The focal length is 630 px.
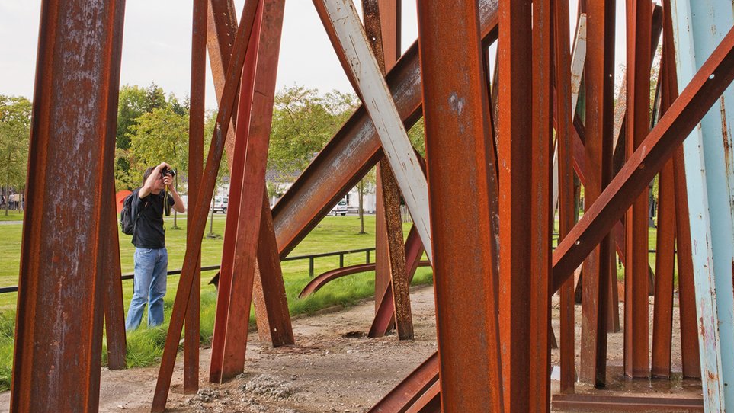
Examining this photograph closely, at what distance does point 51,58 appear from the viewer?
1324 mm

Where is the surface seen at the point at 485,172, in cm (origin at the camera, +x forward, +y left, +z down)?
(148, -28, -8)

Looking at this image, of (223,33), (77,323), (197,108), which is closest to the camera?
(77,323)

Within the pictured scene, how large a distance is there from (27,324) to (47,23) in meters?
0.63

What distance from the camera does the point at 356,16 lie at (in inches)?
111

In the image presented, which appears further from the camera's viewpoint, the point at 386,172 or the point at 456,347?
the point at 386,172

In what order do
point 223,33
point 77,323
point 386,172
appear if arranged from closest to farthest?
1. point 77,323
2. point 223,33
3. point 386,172

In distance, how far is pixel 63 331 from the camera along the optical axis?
1.34 m

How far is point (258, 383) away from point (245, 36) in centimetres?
238

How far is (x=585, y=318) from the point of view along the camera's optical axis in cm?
441

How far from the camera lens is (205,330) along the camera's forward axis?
6257 millimetres

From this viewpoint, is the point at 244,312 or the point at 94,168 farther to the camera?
the point at 244,312

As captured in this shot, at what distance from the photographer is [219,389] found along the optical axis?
450 cm

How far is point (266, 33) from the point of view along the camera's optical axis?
15.7 ft

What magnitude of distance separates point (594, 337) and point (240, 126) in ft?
9.74

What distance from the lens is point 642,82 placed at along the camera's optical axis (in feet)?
14.0

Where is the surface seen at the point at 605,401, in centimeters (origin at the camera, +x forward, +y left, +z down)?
(398, -151, 124)

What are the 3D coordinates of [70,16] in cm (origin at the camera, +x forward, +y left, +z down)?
(134, 63, -40)

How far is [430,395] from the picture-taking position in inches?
98.2

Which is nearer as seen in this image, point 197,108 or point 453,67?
point 453,67

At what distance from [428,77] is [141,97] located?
42.8 metres

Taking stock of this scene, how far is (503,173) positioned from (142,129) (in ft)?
74.8

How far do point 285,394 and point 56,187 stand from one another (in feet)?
10.8
